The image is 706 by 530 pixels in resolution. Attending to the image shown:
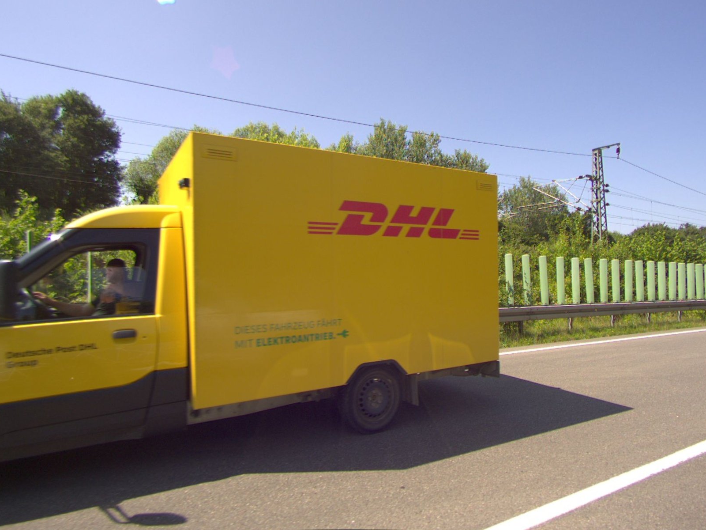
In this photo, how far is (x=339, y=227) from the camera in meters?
3.77

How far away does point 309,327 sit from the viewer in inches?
146

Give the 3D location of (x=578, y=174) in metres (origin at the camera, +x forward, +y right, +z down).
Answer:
(29.02, 15.06, -5.79)

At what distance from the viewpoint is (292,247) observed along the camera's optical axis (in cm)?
392

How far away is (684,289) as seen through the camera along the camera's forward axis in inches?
597

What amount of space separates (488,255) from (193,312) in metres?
3.06

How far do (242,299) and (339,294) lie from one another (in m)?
1.22

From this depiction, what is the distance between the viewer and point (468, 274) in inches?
180

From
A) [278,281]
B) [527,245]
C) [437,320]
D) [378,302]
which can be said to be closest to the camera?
[278,281]

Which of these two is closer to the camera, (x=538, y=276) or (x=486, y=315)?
(x=486, y=315)

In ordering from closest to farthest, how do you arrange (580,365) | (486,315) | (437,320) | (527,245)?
1. (437,320)
2. (486,315)
3. (527,245)
4. (580,365)

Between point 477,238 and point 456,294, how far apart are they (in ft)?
2.07

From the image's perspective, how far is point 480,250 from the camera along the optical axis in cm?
468

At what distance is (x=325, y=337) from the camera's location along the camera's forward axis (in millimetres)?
3697

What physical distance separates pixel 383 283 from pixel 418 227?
2.15 feet

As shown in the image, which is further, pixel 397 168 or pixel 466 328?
pixel 466 328

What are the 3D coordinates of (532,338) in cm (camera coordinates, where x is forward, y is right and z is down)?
(508, 210, 83)

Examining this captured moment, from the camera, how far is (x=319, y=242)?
3718 millimetres

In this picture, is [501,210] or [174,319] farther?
[501,210]

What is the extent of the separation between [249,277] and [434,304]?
1.89 m

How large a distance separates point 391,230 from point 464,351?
1626 millimetres

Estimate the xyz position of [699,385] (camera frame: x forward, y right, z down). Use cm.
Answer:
(578, 463, 154)

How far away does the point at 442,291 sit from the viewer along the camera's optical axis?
439cm
